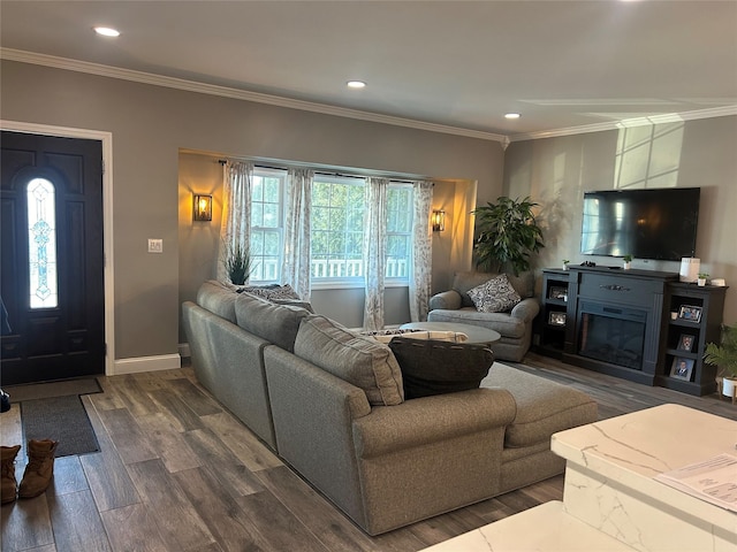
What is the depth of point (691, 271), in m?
5.02
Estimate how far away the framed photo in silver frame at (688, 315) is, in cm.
496.9
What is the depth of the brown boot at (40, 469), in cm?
279.3
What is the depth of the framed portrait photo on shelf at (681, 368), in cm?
508.6
